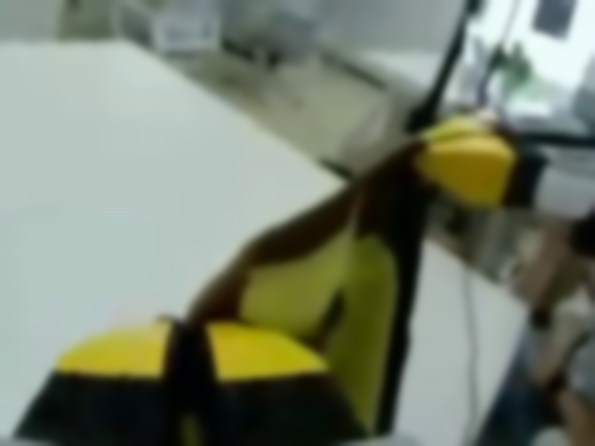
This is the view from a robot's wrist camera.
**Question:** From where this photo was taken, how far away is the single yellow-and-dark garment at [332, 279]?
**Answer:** The depth is 191 mm.

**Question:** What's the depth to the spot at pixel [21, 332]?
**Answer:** 411 mm or so.

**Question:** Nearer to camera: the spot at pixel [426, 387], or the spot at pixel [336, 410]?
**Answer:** The spot at pixel [336, 410] is in front.

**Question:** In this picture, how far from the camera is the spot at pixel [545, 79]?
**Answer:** Somewhere near 3975 mm.

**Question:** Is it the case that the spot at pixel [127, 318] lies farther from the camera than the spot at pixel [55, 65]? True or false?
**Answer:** false

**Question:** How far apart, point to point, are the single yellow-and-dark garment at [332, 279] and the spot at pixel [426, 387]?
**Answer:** It's about 448 mm.

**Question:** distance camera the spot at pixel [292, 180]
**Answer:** It's roughly 887 mm from the lens.

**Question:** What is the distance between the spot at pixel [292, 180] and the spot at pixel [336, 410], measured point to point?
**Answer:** approx 809 mm

